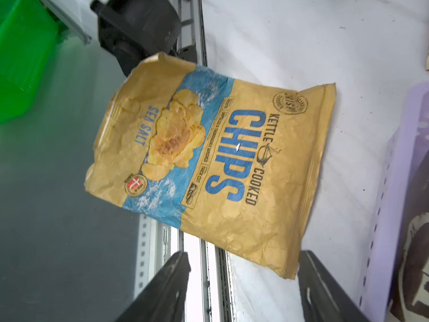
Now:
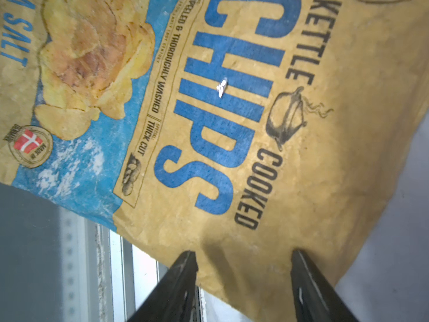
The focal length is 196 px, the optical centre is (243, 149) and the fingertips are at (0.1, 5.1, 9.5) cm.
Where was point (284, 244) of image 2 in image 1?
[269, 210]
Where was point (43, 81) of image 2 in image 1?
[149, 152]
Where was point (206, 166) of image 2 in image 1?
[231, 180]
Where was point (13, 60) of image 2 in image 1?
[139, 143]
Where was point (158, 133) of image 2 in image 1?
[207, 170]
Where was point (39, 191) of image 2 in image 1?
[138, 208]
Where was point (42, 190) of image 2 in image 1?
[140, 207]
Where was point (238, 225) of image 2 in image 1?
[247, 204]
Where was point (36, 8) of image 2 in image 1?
[154, 121]
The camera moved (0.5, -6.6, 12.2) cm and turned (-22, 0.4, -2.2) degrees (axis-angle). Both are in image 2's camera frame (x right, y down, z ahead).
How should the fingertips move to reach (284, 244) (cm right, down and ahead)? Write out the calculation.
In image 1: (269, 210)
Lens distortion: small
With the camera's turn undone = (269, 210) rotated by (22, -0.4, 2.2) degrees = (266, 134)
Parallax in y = 134 - 244 = -110 px
Pixels from centre = 134 - 149 = -15 px
Depth = (focal length * move down - pixels from centre * move ahead) / parallax = (196 * (-6.6) - (-15) * 12.2) / (-110) = (-1293.6 - (-183)) / (-110) = -1110.6 / (-110) = 10.1 cm
Right of the camera: about 2.2 cm
Down from the camera: about 4.6 cm
From the fingertips = (right, down, depth) - fingertips = (2.2, 4.6, 10.1) - (0.1, 5.1, 9.5) = (2.1, -0.5, 0.6) cm
Between the fingers? maybe
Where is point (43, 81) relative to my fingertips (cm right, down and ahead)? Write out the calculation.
In image 1: (149, 152)
Lens distortion: small
With the camera's turn undone = (149, 152) rotated by (22, -0.4, 2.2) degrees = (142, 69)
Parallax in x = 142 - 43 = 99 px
Pixels from centre = 142 - 243 = -101 px
Depth = (focal length * move right - pixels from centre * move ahead) / parallax = (196 * 0.5 - (-101) * 12.2) / 99 = (98 - (-1232.2)) / 99 = 1330.2 / 99 = 13.4 cm
Right of the camera: about -13.7 cm
Down from the camera: about -4.4 cm
From the fingertips = (right, down, depth) - fingertips = (-13.7, -4.4, 13.4) - (0.1, 5.1, 9.5) = (-13.8, -9.5, 3.9) cm
Between the fingers? no
